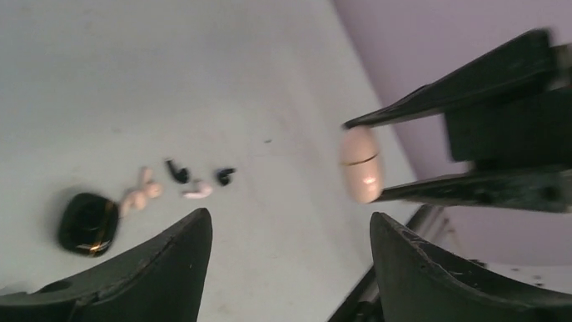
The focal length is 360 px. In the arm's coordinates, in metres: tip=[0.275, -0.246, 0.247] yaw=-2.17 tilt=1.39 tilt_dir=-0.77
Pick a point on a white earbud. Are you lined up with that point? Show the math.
White earbud: at (201, 191)
Where the gripper would land, going straight down: (102, 284)
Error right in the picture: about 0.078 m
Error up in the picture: about 0.106 m
Picture right, in the arm's axes = (cos(yaw), sin(yaw)) = (cos(-2.17), sin(-2.17)) = (-0.564, -0.826)
Picture up, in the arm's axes = (-sin(yaw), cos(yaw)) = (0.826, -0.564)
Move = error right * picture right + error up * picture up = 0.078 * (-0.564, -0.826) + 0.106 * (0.826, -0.564) = (0.044, -0.124) m
Target = tip + move = (0.275, -0.246) + (0.044, -0.124) = (0.319, -0.370) m
Distance to move = sqrt(0.044^2 + (-0.124)^2) = 0.132 m
Lined up (within 0.02 m)? 0.132 >= 0.02, so no
